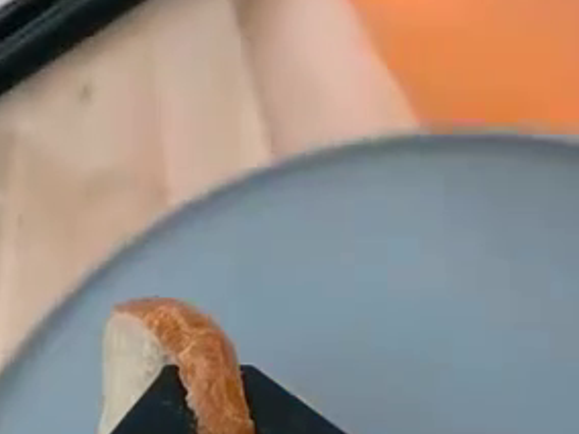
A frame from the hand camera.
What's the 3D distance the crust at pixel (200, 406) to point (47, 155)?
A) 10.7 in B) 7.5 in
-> A
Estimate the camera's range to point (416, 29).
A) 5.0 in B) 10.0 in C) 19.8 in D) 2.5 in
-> B
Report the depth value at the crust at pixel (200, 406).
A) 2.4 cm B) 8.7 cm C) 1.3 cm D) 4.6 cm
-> B
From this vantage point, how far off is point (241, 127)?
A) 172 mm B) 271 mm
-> B
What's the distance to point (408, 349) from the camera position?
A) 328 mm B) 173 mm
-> B
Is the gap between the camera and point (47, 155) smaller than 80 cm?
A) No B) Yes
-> B
